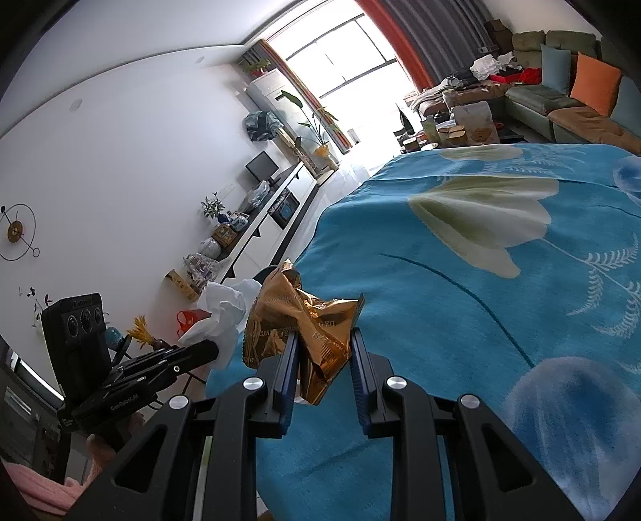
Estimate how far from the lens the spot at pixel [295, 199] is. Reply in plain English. Estimated at 2.487m.
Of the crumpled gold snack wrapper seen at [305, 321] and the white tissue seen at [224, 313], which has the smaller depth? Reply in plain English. That would be the crumpled gold snack wrapper.
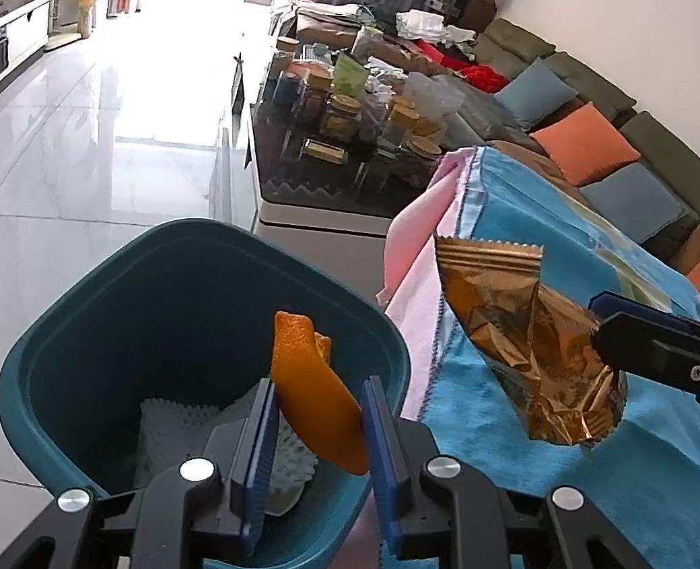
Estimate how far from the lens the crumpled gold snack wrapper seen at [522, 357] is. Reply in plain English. Estimated at 0.118m.
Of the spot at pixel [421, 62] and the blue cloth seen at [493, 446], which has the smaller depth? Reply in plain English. That would be the blue cloth seen at [493, 446].
